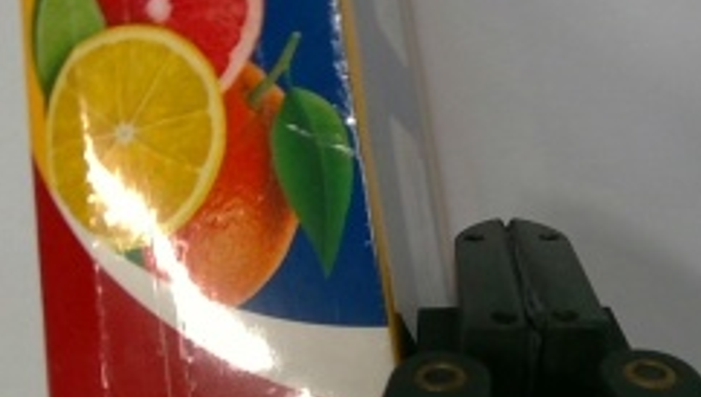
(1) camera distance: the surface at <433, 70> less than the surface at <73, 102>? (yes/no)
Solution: no
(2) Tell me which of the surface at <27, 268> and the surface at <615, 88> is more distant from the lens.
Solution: the surface at <27, 268>
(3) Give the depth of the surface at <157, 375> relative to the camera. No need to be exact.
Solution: 4 inches
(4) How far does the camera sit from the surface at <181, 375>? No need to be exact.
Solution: 4 inches
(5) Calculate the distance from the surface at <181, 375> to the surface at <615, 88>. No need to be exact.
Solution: 4 inches
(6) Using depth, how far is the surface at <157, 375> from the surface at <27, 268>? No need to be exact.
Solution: 4 inches
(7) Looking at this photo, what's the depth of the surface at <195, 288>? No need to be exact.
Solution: 4 inches
